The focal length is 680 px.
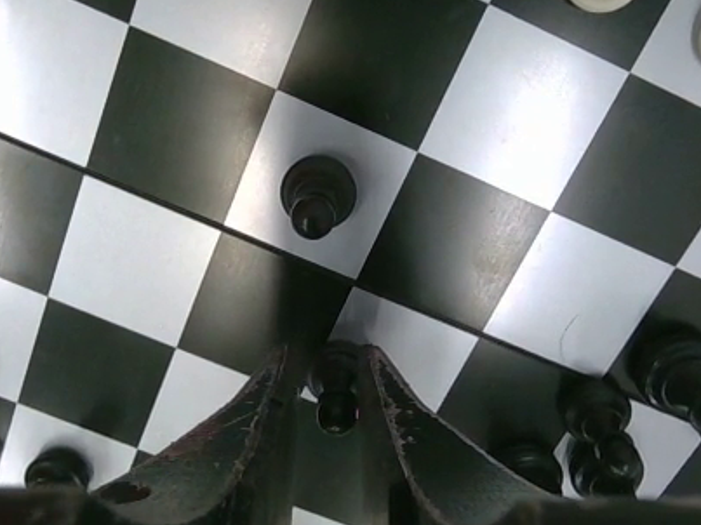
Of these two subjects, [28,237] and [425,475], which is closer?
[425,475]

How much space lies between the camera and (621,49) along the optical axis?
134 mm

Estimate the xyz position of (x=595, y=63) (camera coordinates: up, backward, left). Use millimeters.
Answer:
(39, -135, -48)

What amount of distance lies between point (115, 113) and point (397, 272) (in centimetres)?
6.8

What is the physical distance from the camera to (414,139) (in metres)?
0.14

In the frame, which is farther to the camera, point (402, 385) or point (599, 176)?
point (599, 176)

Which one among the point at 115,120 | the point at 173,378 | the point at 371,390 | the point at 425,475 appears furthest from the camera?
the point at 173,378

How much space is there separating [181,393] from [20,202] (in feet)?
0.19

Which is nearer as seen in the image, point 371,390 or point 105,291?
point 371,390

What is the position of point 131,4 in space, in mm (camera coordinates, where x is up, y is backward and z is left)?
(50, -133, 43)

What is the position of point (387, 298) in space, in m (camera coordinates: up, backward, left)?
(-0.008, -0.154, -0.008)

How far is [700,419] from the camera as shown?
5.45 inches

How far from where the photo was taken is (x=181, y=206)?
0.15m

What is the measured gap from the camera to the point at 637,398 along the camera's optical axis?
16.2 centimetres

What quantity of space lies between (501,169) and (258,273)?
5.7cm

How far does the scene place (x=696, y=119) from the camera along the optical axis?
13.8 centimetres

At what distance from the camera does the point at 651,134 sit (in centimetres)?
13.9

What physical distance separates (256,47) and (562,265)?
0.261ft

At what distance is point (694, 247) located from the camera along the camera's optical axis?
0.486ft

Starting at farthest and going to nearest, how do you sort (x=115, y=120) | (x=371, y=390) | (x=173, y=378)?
(x=173, y=378) > (x=115, y=120) > (x=371, y=390)

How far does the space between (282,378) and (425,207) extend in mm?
49

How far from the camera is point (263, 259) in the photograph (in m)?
0.15

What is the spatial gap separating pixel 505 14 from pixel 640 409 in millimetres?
97
